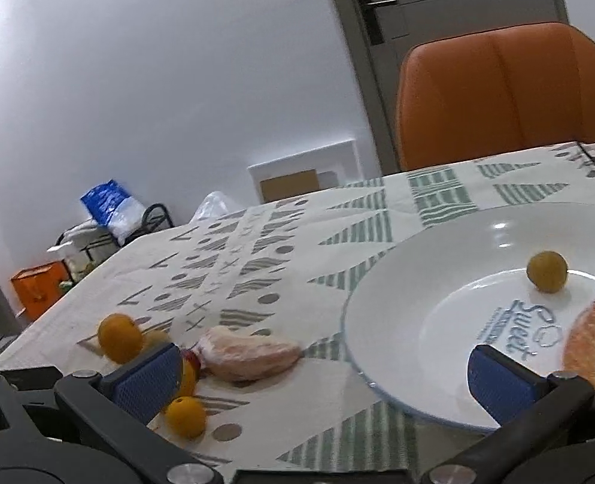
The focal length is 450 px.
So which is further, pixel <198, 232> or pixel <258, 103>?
pixel <258, 103>
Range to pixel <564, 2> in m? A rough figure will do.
1.3
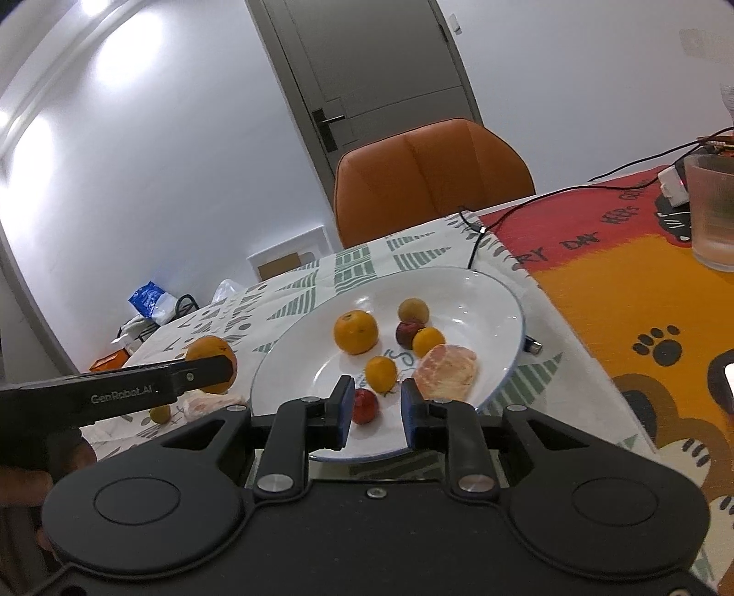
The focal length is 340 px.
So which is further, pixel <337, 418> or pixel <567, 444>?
pixel <337, 418>
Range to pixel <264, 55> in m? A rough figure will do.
1.3
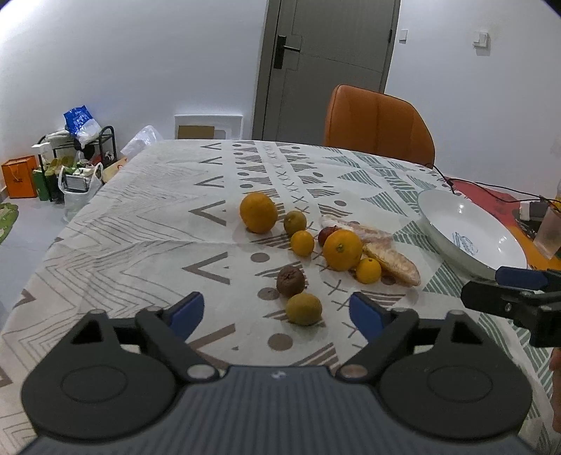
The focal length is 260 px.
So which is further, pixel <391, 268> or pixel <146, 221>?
pixel <146, 221>
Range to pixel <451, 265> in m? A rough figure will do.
0.3
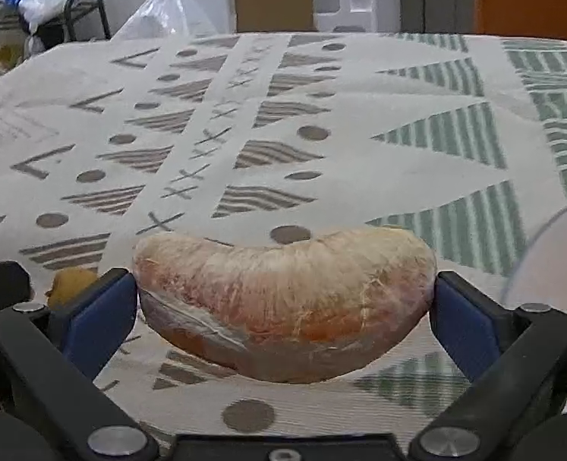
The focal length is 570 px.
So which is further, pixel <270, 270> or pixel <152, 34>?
pixel <152, 34>
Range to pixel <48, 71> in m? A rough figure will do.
0.5
